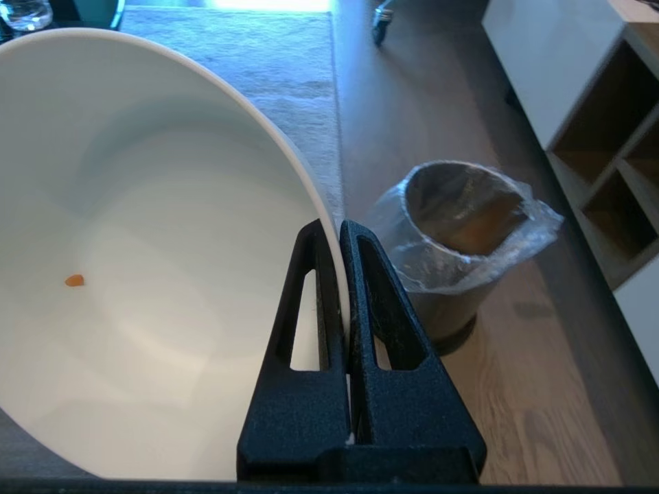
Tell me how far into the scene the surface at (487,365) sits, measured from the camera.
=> around 85.8 centimetres
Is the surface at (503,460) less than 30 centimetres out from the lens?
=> no
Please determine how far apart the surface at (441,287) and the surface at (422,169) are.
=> around 21.8 centimetres
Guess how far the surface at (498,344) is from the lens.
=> around 88.5 centimetres
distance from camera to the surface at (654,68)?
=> around 76.4 centimetres
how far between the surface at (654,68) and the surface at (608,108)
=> around 21.4 centimetres
